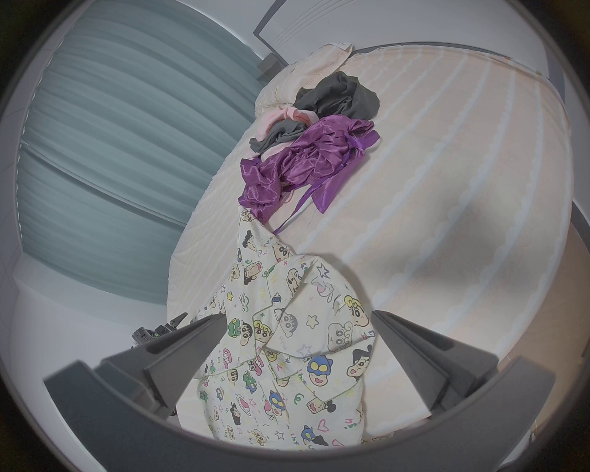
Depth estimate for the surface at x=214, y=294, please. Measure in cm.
46.7 cm, roughly.
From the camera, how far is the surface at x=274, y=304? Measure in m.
Roughly 0.279 m from the viewpoint.
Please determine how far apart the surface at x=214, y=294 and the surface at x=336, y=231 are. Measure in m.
approx 0.435 m
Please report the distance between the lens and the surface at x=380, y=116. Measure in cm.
Its depth is about 27.6 cm.
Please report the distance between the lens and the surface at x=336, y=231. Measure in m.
Its depth is about 0.261 m.
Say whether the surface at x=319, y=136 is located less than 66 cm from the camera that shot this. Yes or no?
Yes
